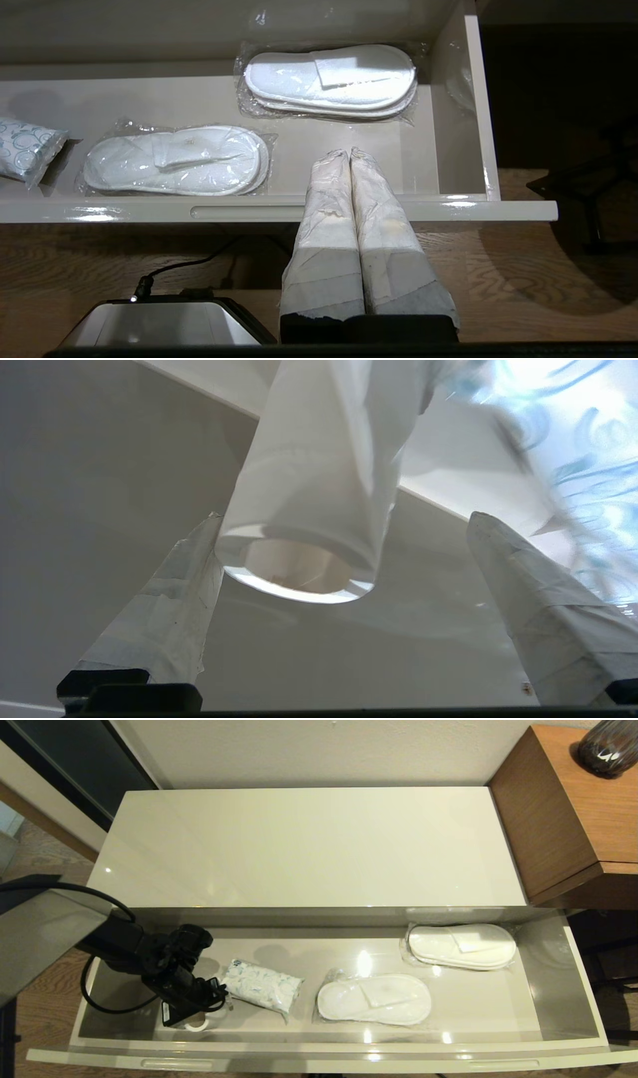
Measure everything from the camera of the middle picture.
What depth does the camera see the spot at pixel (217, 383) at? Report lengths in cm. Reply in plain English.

Looking through the camera, the spot at pixel (217, 383) is about 18.2 cm away.

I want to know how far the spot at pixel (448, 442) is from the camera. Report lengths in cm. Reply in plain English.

Measured from the camera, the spot at pixel (448, 442) is 19.8 cm away.

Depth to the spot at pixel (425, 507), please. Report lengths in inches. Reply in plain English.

Measured from the camera, the spot at pixel (425, 507) is 9.3 in away.

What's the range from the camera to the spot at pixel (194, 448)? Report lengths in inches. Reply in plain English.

In camera coordinates, the spot at pixel (194, 448) has a depth of 6.6 in.

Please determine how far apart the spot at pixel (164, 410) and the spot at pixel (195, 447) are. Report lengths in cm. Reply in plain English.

The distance separating the spot at pixel (164, 410) and the spot at pixel (195, 447) is roughly 2.6 cm.

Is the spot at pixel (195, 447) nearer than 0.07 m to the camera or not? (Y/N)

N

